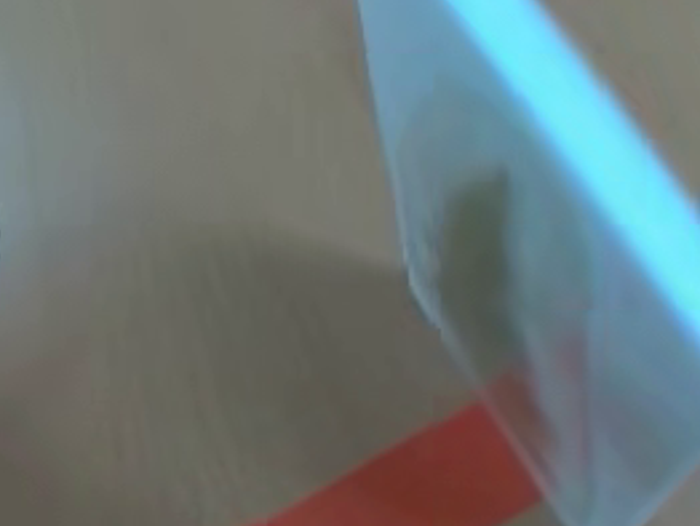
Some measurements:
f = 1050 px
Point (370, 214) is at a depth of 19 cm.
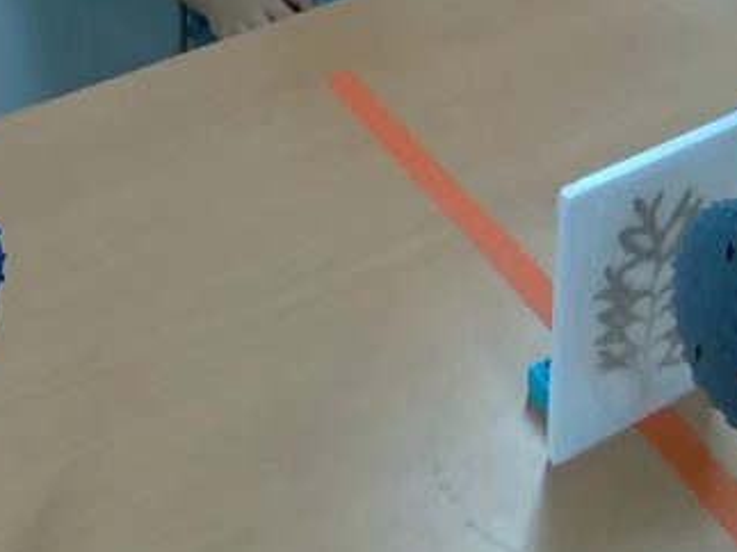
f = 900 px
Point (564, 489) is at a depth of 39 cm.
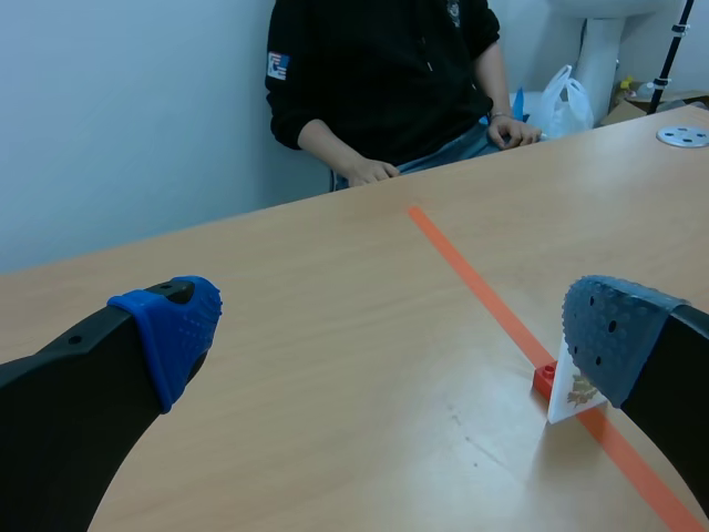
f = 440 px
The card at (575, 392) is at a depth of 32 cm.
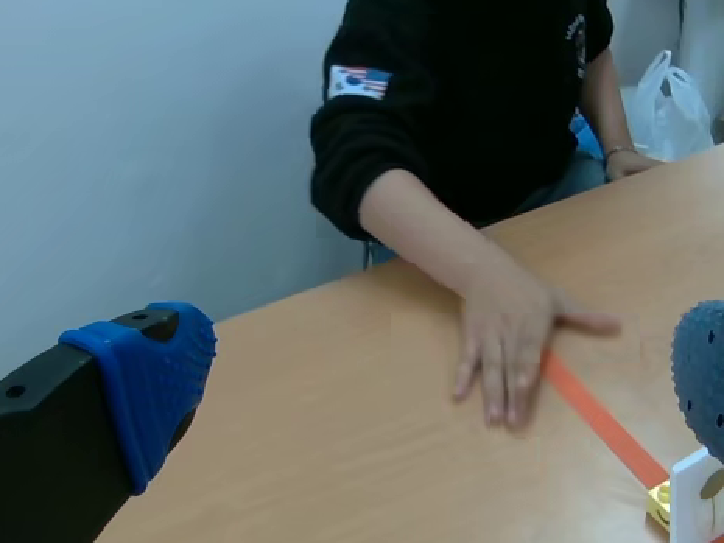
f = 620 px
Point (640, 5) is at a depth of 233 cm.
